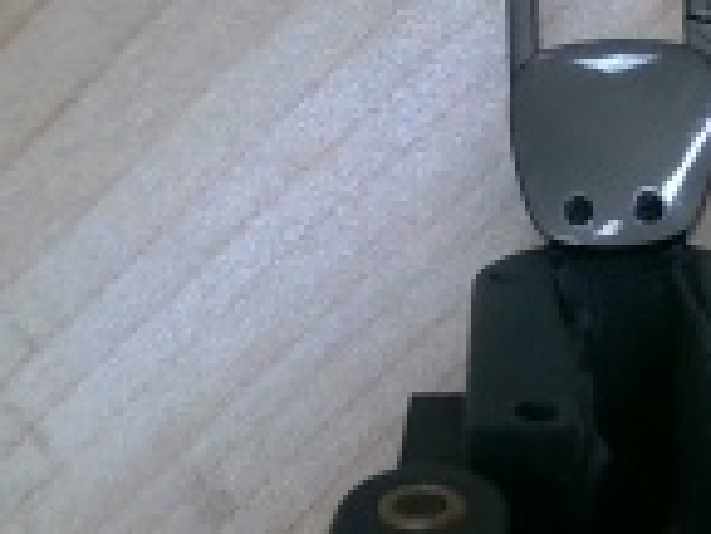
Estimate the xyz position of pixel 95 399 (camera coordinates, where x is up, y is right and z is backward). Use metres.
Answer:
(-0.017, -0.032, -0.139)

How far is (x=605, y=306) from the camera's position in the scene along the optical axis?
0.094m

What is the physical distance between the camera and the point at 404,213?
0.427 ft

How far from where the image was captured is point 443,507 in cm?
7.5

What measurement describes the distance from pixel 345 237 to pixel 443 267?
0.013 meters

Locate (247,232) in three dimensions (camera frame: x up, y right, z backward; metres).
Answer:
(0.004, -0.013, -0.134)

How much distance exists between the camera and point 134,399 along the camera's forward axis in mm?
138

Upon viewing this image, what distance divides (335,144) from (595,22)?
3.5 centimetres

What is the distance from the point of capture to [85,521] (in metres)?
0.140

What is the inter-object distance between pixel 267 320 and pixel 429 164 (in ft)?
0.091

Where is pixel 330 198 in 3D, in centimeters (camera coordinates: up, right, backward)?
(0.8, -0.2, -13.2)

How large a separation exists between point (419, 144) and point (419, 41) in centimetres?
1.2

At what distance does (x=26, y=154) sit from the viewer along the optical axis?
0.139 m

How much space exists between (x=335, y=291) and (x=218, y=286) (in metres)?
0.015

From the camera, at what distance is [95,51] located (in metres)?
0.136

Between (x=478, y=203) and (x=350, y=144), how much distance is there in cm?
1.7

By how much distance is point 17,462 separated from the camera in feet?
0.463

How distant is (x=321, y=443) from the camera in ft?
0.439
